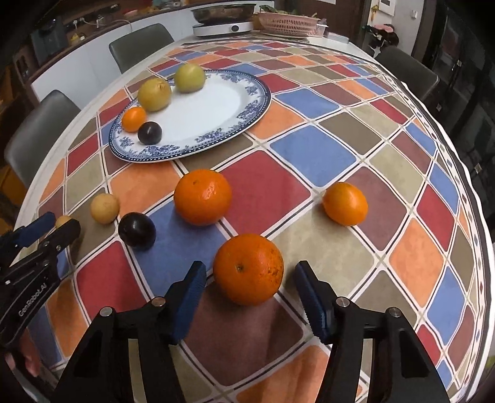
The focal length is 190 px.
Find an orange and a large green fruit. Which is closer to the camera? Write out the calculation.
Orange: at (248, 263), depth ≈ 9.3 cm
Large green fruit: at (155, 93), depth ≈ 18.3 cm
Comparison: 9.3 < 18.3
Answer: orange
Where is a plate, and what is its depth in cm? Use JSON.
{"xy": [201, 119], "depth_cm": 19.4}
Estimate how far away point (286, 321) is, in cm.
10.7
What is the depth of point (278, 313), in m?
0.109
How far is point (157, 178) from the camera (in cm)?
16.0
